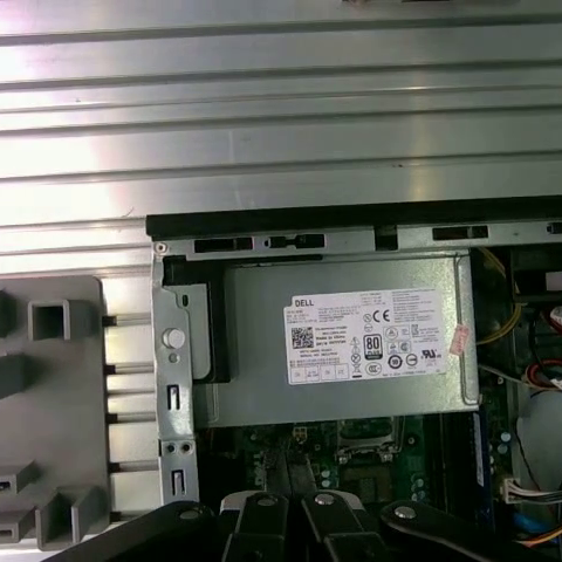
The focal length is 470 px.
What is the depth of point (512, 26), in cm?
39.4
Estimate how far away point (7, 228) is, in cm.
38.3
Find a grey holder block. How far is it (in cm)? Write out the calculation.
Position in the image: (62, 319)
Endpoints: (28, 320), (90, 320)
Span in the image = 90 - 28 = 62 px
Real span ≈ 4.6 cm
Distance = focal length · real span / span in the image = 470 · 4.6 / 62 = 34.9 cm
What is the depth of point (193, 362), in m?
0.21
